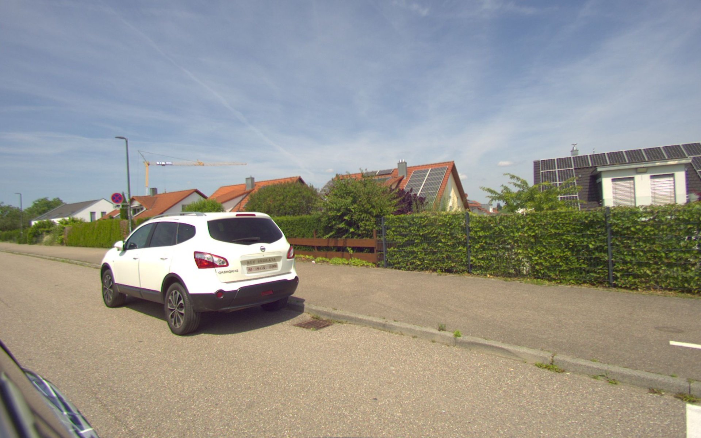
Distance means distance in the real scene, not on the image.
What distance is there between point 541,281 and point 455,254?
1855mm

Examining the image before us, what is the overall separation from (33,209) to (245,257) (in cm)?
9634

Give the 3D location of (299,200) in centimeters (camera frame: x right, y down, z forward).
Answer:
(-175, -65, 1394)

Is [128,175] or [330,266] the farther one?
[128,175]

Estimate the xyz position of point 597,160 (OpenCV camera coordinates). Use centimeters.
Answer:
(1730, -380, 2494)

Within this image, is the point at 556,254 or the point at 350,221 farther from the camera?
the point at 350,221

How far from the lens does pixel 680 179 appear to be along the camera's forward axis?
19.4 m

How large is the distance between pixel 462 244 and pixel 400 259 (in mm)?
1558

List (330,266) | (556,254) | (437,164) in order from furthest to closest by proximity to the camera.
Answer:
(437,164) > (330,266) > (556,254)

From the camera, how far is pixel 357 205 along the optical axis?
33.3ft

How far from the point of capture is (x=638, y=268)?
605 cm

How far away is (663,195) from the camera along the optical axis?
1983 centimetres

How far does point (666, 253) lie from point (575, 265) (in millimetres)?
1276

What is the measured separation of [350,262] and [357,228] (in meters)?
1.19

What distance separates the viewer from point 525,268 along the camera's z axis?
23.5 feet

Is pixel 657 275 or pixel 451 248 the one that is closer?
pixel 657 275

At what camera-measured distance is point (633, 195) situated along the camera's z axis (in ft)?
67.5

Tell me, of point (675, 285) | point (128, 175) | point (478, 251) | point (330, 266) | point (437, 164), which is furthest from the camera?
point (437, 164)

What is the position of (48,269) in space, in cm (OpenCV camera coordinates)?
(-1172, 198, 1441)

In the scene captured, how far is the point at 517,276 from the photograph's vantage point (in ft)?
24.0

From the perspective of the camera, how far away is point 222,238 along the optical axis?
477cm

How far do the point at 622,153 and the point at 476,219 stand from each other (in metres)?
23.2

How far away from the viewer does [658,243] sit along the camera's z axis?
5865 millimetres
